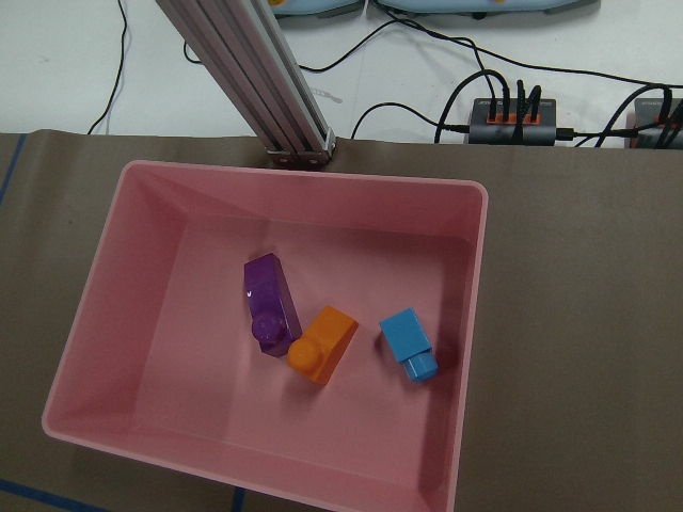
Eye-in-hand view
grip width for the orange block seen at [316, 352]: 1.6 inches
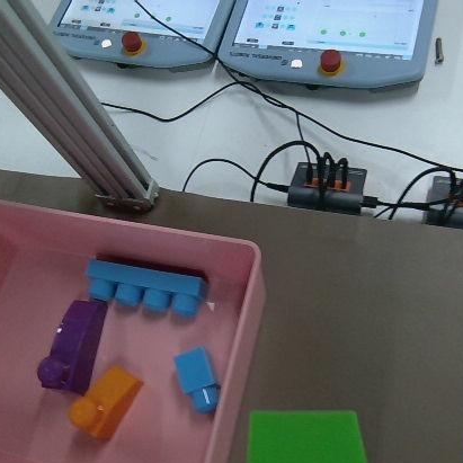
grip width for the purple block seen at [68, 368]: 1.7 inches
